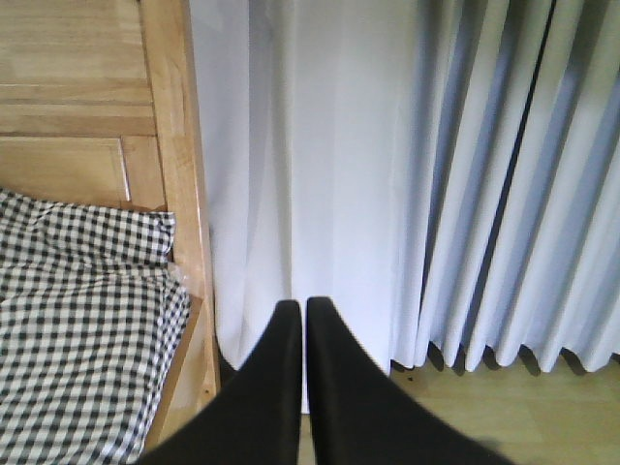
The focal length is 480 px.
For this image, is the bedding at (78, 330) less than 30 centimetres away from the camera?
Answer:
No.
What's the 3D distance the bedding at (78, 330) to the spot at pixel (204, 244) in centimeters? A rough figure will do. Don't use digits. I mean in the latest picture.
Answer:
Thirty centimetres.
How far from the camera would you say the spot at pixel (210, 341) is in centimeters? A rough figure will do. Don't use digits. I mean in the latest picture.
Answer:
One hundred three centimetres.
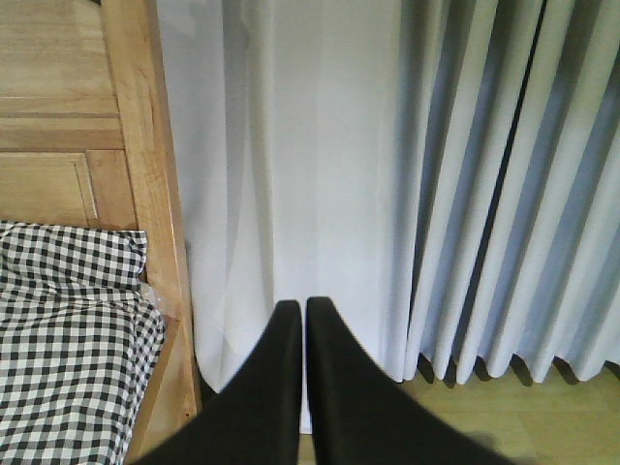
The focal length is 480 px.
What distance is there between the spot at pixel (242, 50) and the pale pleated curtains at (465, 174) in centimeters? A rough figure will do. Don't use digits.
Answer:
Fifty-four centimetres.
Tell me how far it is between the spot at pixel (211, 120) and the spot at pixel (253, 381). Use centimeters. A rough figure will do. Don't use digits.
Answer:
Eighty-five centimetres.
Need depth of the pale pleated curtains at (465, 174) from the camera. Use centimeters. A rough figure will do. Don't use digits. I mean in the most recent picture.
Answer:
One hundred five centimetres.
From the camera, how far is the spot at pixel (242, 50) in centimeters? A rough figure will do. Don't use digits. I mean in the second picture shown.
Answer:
Eighty-four centimetres.
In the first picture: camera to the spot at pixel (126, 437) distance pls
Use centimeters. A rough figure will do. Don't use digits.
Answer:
Fifty-nine centimetres.
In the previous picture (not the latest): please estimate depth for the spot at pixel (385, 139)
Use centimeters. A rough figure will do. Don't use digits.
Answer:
Ninety-three centimetres.
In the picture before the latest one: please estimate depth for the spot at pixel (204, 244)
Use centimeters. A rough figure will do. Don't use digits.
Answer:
Ninety-four centimetres.
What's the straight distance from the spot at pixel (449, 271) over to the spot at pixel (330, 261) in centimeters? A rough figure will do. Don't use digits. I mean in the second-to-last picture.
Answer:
Thirty-six centimetres.
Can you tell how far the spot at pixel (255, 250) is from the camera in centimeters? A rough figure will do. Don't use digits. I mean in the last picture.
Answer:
Ninety-five centimetres.
